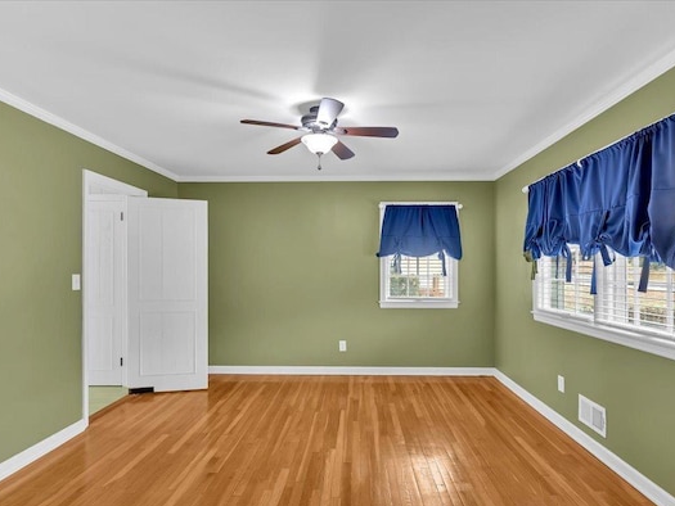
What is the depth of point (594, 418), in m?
2.90
